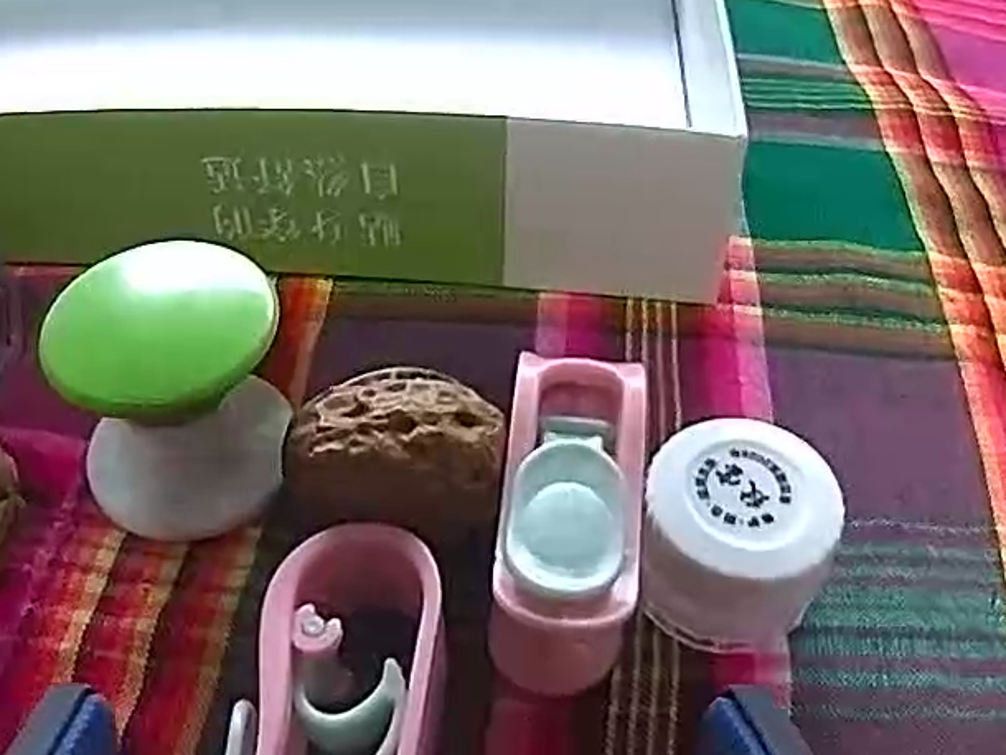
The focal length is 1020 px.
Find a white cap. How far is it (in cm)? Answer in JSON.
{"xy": [741, 534], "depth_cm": 12.1}
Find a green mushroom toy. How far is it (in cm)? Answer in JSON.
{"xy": [169, 378], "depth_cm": 12.8}
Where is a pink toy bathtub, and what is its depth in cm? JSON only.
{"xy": [333, 724], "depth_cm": 11.4}
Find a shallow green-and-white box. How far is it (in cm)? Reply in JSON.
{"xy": [78, 196], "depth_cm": 17.3}
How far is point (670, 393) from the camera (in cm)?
16.0
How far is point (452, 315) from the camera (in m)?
0.173
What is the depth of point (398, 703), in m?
0.115
